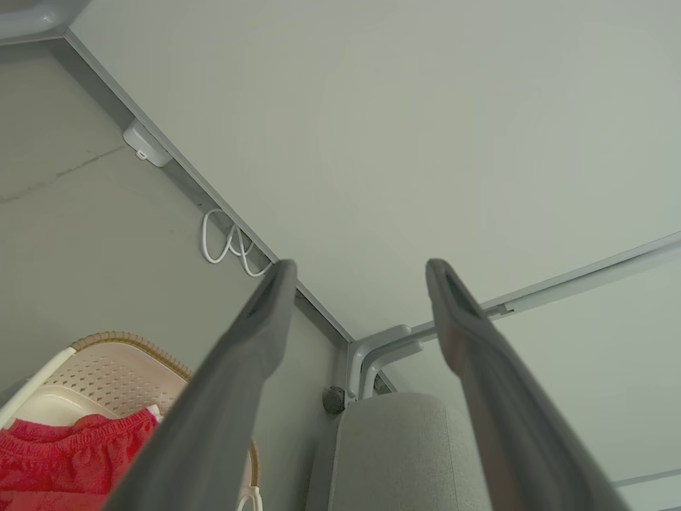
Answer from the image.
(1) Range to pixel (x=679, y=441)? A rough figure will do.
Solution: 1.07 meters
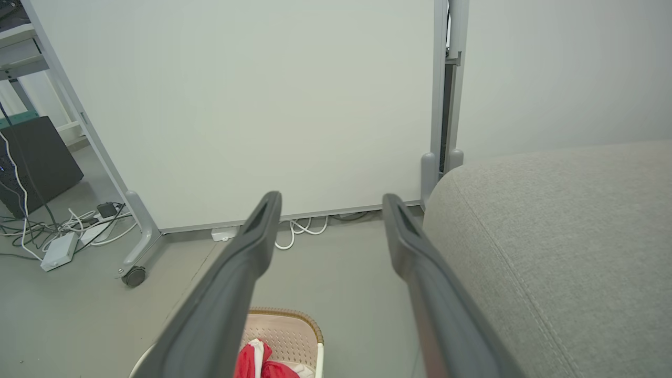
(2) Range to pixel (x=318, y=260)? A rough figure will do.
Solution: 0.77 meters
